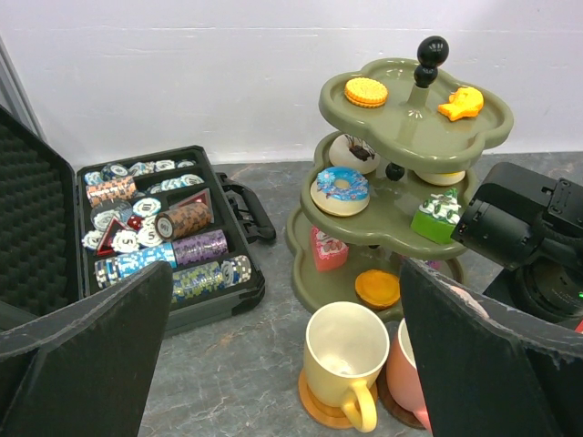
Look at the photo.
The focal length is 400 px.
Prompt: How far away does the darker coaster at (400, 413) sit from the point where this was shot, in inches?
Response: It's roughly 16.7in from the lens.

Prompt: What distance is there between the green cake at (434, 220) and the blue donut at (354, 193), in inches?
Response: Straight line: 3.6in.

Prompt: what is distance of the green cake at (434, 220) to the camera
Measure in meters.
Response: It's roughly 0.429m from the lens.

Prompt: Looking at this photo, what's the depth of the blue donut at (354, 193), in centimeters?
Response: Somewhere near 45.0cm.

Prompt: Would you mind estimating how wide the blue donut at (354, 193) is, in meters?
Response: The blue donut at (354, 193): about 0.060m.

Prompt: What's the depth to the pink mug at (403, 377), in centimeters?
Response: Close to 38.3cm.

